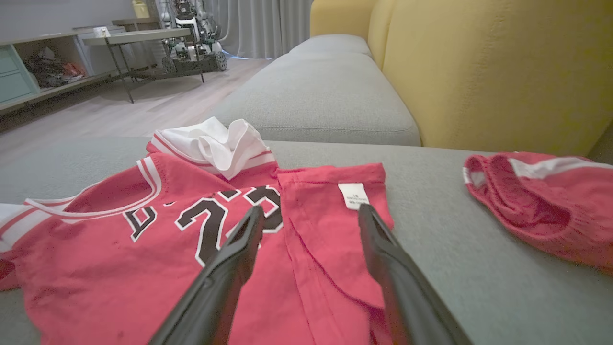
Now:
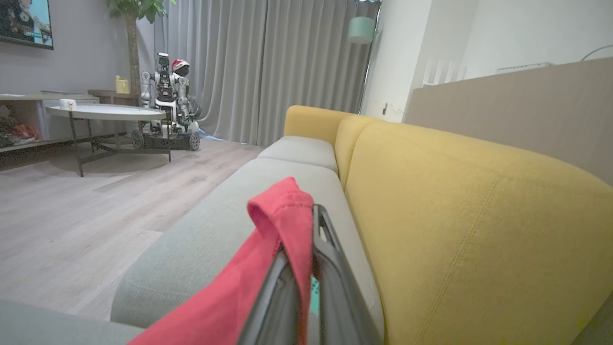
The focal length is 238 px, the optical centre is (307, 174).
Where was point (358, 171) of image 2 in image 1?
[393, 42]
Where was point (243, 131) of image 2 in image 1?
[266, 45]
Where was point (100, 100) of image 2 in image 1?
[126, 29]
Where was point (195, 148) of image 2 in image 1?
[223, 68]
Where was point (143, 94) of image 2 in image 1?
[163, 15]
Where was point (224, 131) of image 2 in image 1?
[248, 48]
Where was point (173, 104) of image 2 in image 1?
[193, 21]
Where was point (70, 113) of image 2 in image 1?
[106, 40]
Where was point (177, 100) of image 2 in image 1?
[196, 16]
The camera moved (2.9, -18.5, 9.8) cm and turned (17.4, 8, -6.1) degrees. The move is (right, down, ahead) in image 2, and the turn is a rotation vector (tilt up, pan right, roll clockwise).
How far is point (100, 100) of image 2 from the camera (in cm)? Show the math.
Same point in image 1: (126, 29)
Lens distortion: too large to triangulate
Depth by eye ≈ 208.2 cm
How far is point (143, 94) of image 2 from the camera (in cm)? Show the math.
Same point in image 1: (163, 15)
Lens distortion: too large to triangulate
Depth by eye ≈ 218.1 cm
